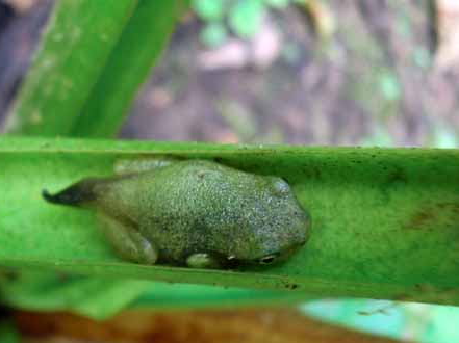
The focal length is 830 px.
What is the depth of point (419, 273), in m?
0.057
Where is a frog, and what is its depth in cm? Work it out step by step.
Pixel: (192, 212)
Edges: (42, 193), (308, 227)
Size in pixels = √((308 − 42)² + (227 − 193)²) = 268 px
Real size ≈ 2.2 cm
Depth = focal length × real size ÷ size in pixels = 830 × 2.2 ÷ 268 = 6.8 cm
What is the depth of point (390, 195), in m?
0.060
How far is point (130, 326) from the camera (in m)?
0.092
